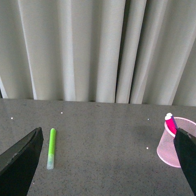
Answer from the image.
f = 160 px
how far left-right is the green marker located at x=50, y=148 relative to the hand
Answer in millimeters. left 119 millimeters
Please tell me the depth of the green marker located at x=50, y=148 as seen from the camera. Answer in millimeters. 433 millimeters
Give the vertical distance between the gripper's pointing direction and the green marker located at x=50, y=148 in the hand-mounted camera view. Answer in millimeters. down 257 millimeters
